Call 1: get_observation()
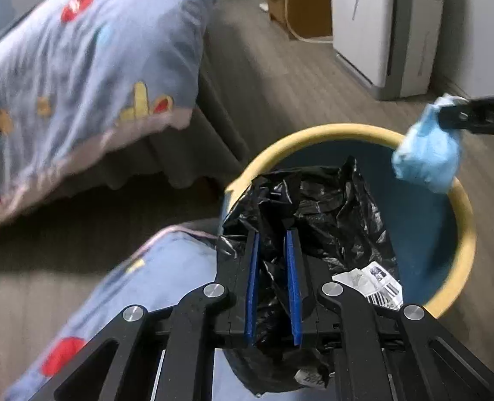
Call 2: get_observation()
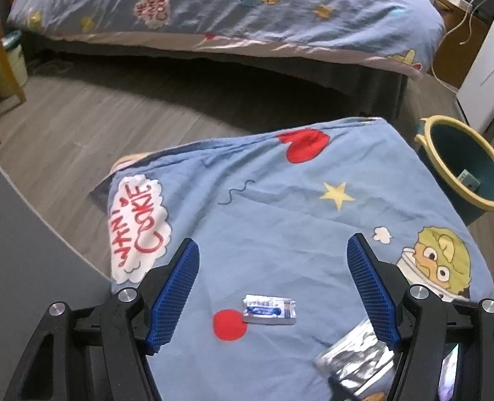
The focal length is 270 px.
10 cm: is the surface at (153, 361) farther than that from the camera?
Yes
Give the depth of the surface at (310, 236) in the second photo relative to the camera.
The surface at (310, 236) in the second photo sits about 33.3 cm away.
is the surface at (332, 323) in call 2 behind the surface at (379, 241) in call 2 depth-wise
No
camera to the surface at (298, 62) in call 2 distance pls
Its depth is about 64.4 cm.
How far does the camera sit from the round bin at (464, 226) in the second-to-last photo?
20.0 cm.
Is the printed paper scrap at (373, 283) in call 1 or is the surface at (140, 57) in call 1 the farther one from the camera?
The surface at (140, 57) in call 1, I'd say.
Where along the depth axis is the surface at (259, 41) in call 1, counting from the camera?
Looks like 121.1 cm.
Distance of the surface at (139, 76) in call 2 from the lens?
I'd estimate 90.5 cm.
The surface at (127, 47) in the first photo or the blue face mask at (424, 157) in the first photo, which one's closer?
The blue face mask at (424, 157) in the first photo.
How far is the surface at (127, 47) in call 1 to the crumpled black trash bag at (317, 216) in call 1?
Close to 26.9 cm.
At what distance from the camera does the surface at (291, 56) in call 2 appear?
It's about 58.5 cm away.
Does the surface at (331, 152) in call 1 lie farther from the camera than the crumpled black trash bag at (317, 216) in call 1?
Yes
